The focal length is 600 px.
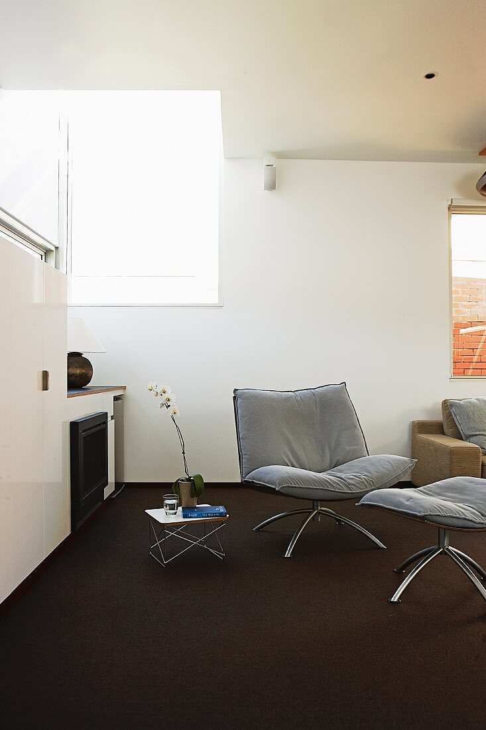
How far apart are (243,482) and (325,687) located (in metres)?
1.53

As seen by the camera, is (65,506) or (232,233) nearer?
(65,506)

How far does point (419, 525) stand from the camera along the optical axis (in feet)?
12.9

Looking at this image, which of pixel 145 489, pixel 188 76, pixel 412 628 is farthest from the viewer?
pixel 145 489

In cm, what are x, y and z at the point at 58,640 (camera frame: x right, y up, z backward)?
(-67, -101, -220)

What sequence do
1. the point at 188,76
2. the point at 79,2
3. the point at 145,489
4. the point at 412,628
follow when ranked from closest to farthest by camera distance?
the point at 412,628 → the point at 79,2 → the point at 188,76 → the point at 145,489

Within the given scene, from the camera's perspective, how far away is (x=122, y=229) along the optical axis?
206 inches

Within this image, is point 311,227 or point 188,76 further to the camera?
point 311,227

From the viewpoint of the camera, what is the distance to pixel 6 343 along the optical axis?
2373 mm

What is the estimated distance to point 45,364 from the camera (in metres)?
2.92

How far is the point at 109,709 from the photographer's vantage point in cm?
175

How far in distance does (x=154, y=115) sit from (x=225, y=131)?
3.31 ft

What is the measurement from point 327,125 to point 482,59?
4.06 ft

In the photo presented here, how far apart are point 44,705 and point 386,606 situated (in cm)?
141

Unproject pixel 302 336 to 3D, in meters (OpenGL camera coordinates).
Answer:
(0.51, 0.25, -5.20)

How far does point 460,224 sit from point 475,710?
4432 millimetres

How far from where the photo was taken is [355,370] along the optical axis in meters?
5.21

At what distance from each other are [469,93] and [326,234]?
5.24ft

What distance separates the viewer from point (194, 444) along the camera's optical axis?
5.13m

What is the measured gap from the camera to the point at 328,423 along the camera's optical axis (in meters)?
3.85

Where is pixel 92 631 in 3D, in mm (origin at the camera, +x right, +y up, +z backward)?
(-570, -1009, -2281)

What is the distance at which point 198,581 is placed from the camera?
2859mm

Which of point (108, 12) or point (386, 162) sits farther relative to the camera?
point (386, 162)
